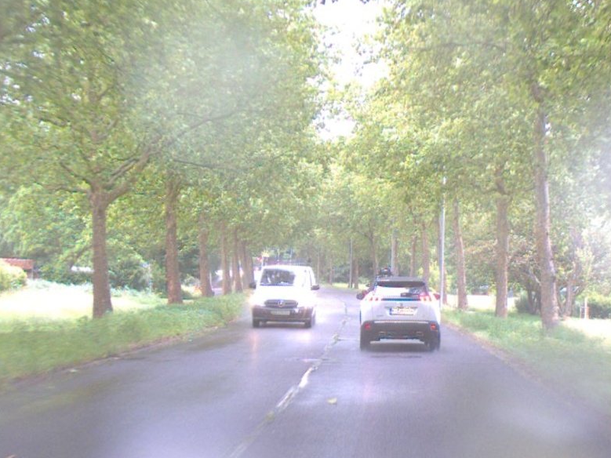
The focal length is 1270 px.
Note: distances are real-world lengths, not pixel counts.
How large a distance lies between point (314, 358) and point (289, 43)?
1991 cm

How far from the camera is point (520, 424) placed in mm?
13352

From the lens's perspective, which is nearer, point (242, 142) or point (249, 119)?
point (249, 119)

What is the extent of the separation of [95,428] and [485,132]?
29198 millimetres

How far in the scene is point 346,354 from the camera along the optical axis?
1022 inches

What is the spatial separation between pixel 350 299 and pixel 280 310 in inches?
537

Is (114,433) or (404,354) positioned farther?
(404,354)

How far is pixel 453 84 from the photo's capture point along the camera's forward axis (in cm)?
3792

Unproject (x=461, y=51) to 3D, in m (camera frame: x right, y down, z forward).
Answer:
(4.60, -5.00, 37.24)

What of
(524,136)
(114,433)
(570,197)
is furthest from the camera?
(570,197)

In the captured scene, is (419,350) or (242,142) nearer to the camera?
(419,350)

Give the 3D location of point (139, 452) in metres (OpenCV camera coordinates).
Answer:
(-1.45, 1.88, 11.33)

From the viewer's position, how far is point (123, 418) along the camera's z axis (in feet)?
45.6

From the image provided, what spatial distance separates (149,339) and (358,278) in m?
4.98

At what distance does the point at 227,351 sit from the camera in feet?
87.9

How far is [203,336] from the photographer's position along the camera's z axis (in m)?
34.5

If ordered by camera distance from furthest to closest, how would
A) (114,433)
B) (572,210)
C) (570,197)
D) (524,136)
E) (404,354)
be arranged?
(572,210) > (570,197) > (524,136) > (404,354) > (114,433)

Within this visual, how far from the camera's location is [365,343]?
2674 centimetres

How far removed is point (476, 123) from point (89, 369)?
21297 millimetres

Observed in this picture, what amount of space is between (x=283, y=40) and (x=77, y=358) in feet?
71.3

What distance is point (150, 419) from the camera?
13.8 metres

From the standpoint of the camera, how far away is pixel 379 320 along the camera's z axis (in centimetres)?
2666

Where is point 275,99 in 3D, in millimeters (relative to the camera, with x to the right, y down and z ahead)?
(-952, -4062, 42269)
